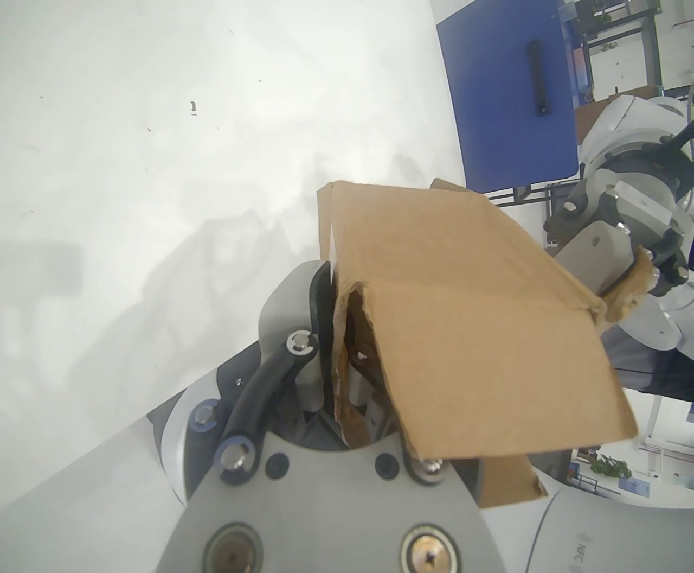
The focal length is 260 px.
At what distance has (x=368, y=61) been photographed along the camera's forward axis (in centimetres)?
35.0

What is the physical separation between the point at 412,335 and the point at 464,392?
0.063 feet

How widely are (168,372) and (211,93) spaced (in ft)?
0.794

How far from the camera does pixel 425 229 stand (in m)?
0.100

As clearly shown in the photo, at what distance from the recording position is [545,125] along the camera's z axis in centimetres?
49.9

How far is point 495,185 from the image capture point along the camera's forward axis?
1.968 feet

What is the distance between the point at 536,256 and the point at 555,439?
6.3 cm

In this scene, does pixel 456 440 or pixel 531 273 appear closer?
pixel 456 440

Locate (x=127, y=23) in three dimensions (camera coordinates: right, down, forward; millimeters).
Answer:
(-160, -200, 173)

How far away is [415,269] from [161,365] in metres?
0.216

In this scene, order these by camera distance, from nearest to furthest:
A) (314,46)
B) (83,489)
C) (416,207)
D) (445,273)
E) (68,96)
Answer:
(445,273), (416,207), (68,96), (314,46), (83,489)

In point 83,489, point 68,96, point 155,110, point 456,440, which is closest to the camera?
point 456,440

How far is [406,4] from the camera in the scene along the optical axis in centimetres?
40.8

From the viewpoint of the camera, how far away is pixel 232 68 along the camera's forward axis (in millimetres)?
230

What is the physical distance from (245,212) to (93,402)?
19.0cm

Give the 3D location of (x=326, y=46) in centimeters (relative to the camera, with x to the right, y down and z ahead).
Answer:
(-1.4, -29.0, 30.0)

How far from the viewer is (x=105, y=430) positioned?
180 mm

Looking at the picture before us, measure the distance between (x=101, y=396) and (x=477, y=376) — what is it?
0.243 meters

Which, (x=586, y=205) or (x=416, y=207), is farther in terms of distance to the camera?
(x=586, y=205)

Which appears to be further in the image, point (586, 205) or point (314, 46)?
point (314, 46)

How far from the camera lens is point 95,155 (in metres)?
0.170

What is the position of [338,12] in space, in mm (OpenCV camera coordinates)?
(2, -352, 311)

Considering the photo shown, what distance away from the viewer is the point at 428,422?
0.061m
